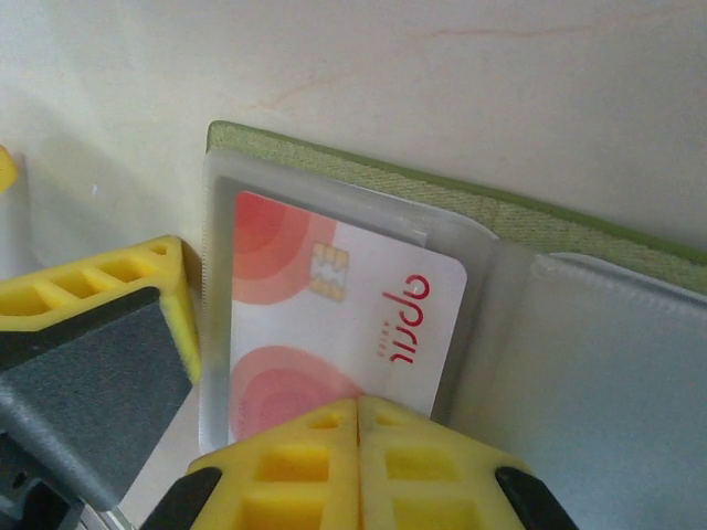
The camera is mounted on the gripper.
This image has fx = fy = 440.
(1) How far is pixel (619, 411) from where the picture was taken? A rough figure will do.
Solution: 0.07m
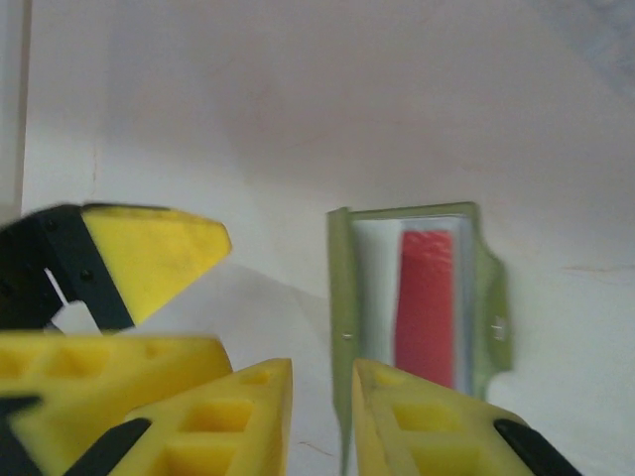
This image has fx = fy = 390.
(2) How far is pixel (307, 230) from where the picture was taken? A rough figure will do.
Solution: 0.24m
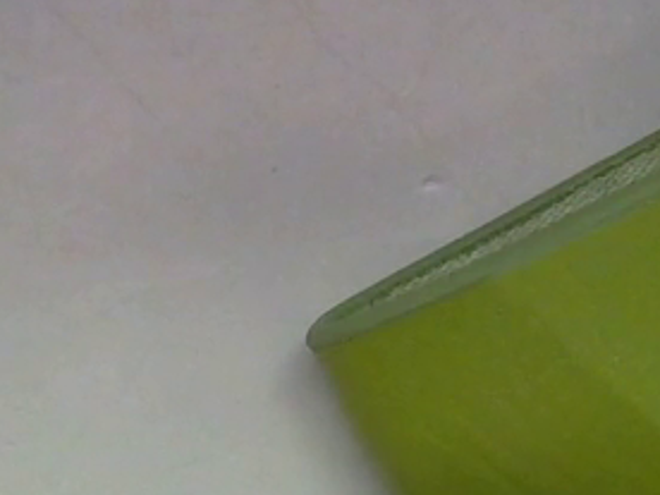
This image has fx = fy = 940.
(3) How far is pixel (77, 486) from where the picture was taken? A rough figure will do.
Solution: 0.10m
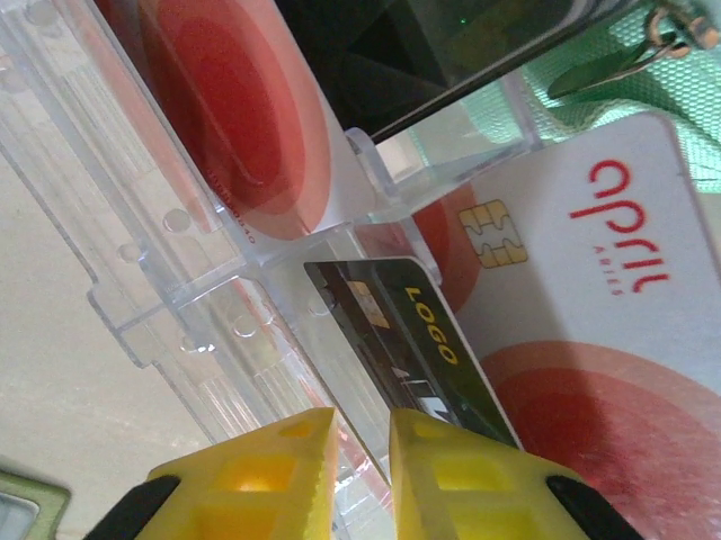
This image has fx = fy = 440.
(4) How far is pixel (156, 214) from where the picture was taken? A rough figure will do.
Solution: 0.15m
